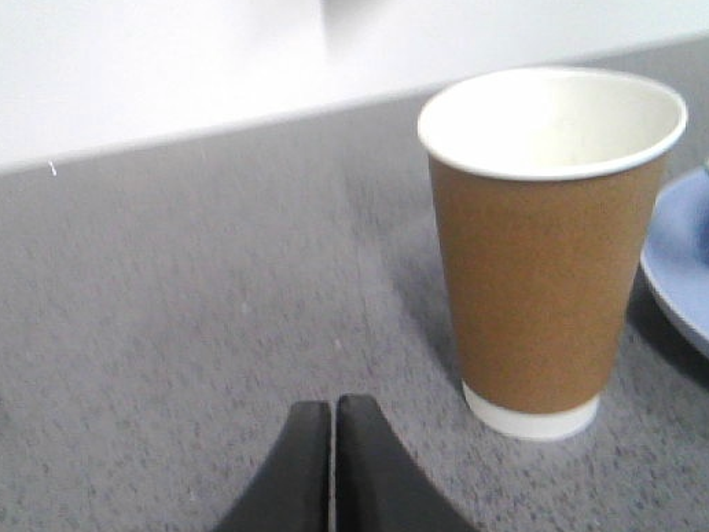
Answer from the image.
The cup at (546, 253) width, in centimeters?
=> The cup at (546, 253): about 7.2 centimeters.
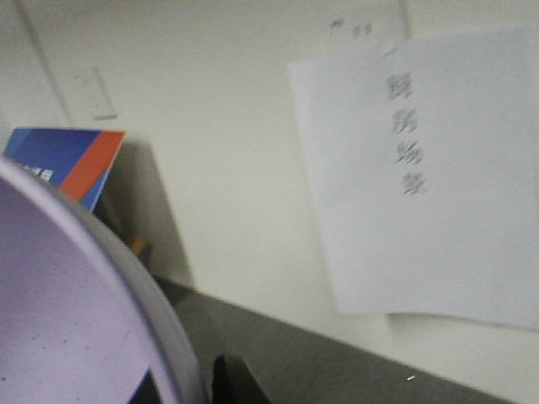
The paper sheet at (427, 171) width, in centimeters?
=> The paper sheet at (427, 171): about 24.6 centimeters.
